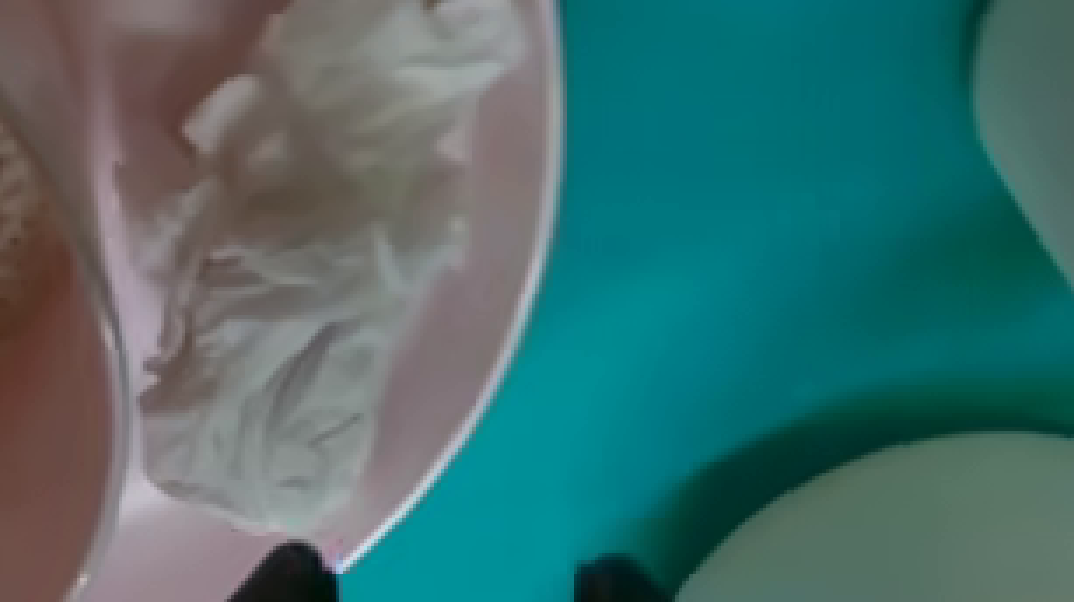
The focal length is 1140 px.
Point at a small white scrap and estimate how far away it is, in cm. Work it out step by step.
Pixel: (334, 250)
Edges: (192, 156), (468, 236)
Apparent size = sqrt((468 - 192)**2 + (236 - 156)**2) = 287 px
Real size ~ 3.2 cm
Distance = focal length * real size / apparent size = 1140 * 3.2 / 287 = 12.7 cm
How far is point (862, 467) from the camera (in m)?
0.183
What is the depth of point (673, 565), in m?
0.197
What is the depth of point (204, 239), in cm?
12.4
